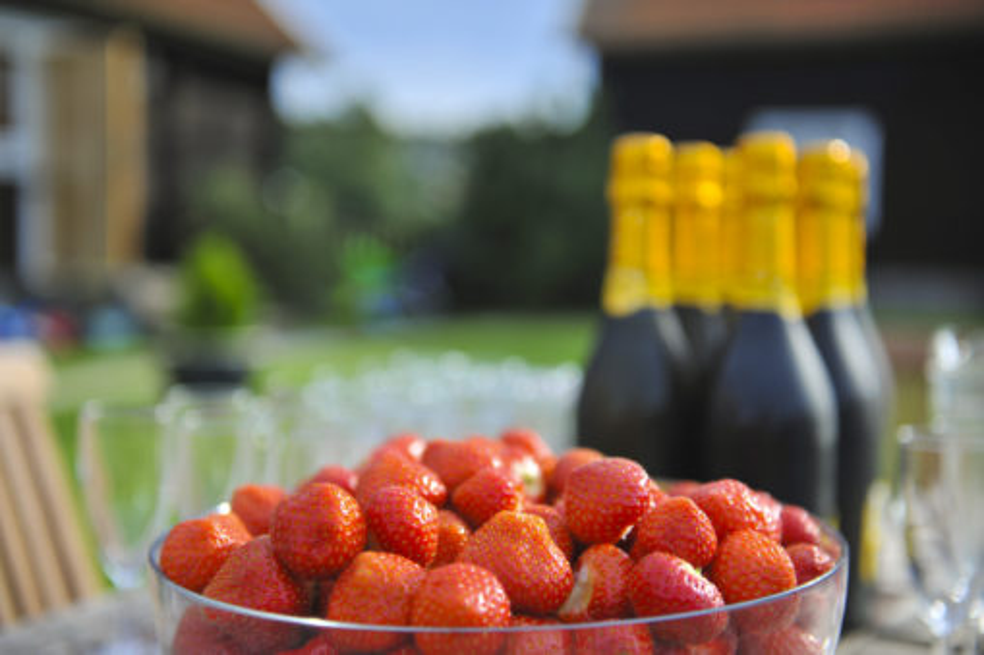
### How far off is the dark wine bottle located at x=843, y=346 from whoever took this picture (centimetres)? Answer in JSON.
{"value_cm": 87.3}

